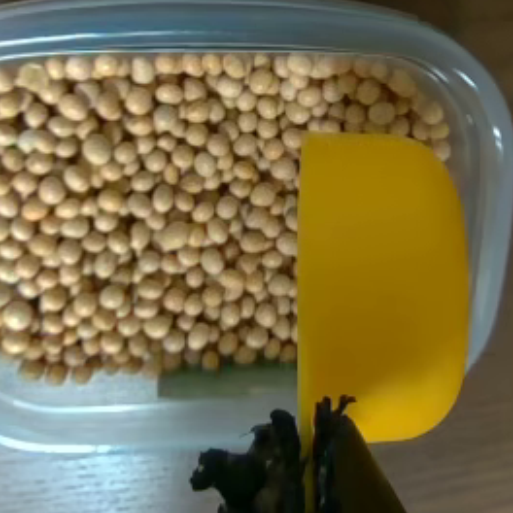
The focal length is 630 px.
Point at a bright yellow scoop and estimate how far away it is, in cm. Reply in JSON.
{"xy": [381, 228], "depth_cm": 11.7}
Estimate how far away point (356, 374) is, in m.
0.11
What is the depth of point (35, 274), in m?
0.18
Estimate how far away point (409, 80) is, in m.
0.17
